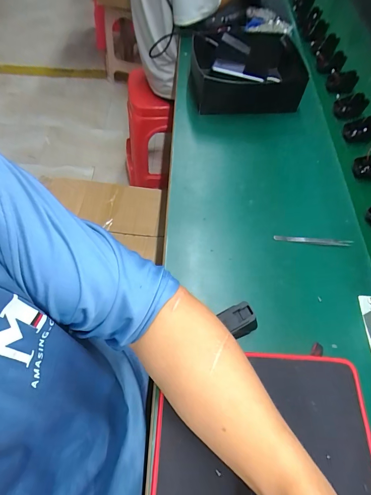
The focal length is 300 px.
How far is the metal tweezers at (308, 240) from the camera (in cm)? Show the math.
Opposite edges: (273, 237), (351, 244)
Actual size across the view: about 13.8 cm
Size in pixels = sqrt((351 - 273)^2 + (244 - 237)^2) = 78 px
Depth = focal length * actual size / size in pixels = 300 * 13.8 / 78 = 53.1 cm
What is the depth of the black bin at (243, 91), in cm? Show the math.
Opposite edges: (190, 74), (308, 74)
Actual size across the view: about 28.3 cm
Size in pixels = 308 - 190 = 118 px
Depth = focal length * actual size / size in pixels = 300 * 28.3 / 118 = 71.9 cm
